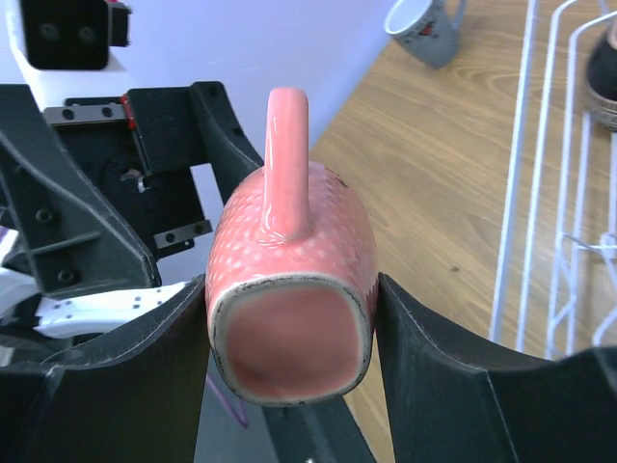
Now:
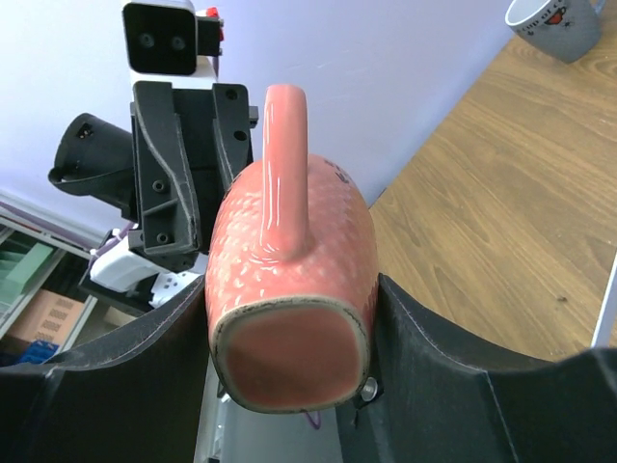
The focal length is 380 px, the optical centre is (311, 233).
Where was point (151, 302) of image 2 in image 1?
[38, 327]
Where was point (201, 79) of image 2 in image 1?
[115, 74]
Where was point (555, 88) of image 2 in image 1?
[429, 90]
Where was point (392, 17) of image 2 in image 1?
[281, 18]
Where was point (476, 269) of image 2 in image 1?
[380, 252]
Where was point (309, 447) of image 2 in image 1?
[239, 448]
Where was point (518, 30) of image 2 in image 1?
[396, 38]
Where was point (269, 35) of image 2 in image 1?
[154, 27]
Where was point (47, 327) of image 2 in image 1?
out of view
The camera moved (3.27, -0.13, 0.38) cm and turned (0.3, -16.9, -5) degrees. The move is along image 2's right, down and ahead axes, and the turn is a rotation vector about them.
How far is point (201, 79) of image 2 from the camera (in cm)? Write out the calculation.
In image 1: (115, 74)
Lens distortion: small
Without the rotation = (115, 74) rotated by (-0.3, 16.9, 5) degrees = (254, 81)
Parallax in x = 254 - 201 = 53 px
Pixels from centre = 254 - 311 = -57 px
Depth = (focal length * move right - pixels from centre * move ahead) / parallax = (380 * 3.27 - (-57) * 0.38) / 53 = (1242.6 - (-21.66)) / 53 = 1264.26 / 53 = 23.9 cm
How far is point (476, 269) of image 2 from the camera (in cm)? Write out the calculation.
In image 1: (380, 252)
Lens distortion: small
Without the rotation = (380, 252) rotated by (-0.3, 16.9, 5) degrees = (504, 268)
Parallax in x = 504 - 476 = 28 px
Pixels from centre = 504 - 311 = 193 px
Depth = (focal length * move right - pixels from centre * move ahead) / parallax = (380 * 3.27 - 193 * 0.38) / 28 = (1242.6 - 73.34) / 28 = 1169.26 / 28 = 41.8 cm
